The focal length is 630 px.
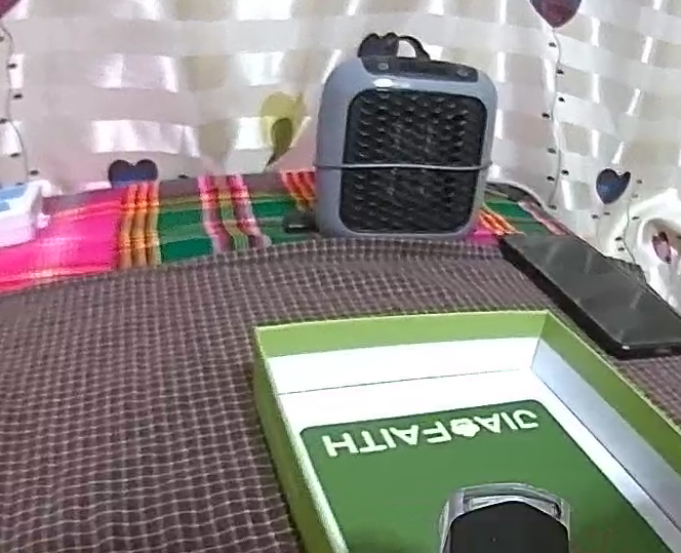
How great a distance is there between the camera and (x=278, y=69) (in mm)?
542

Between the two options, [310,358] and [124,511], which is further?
[310,358]

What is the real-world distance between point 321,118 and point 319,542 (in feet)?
0.979

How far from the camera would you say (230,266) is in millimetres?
402

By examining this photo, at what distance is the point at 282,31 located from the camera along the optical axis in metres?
0.524

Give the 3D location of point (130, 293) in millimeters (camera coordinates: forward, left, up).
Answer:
(365, 125, -4)

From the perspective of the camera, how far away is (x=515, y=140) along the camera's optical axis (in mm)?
618

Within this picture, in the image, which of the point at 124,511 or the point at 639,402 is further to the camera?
the point at 639,402

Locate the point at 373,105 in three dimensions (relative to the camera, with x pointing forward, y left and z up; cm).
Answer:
(39.5, -1.7, 11.0)

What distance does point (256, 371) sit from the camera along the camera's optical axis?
254 mm

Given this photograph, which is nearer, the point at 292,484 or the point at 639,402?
the point at 292,484

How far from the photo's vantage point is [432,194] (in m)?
0.422

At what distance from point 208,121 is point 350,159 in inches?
7.99

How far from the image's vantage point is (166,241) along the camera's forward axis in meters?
0.436

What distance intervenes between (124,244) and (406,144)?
0.203m

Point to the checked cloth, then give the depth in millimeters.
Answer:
(89, 387), 281 millimeters

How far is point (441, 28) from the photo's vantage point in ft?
1.810

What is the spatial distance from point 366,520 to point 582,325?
21.1cm
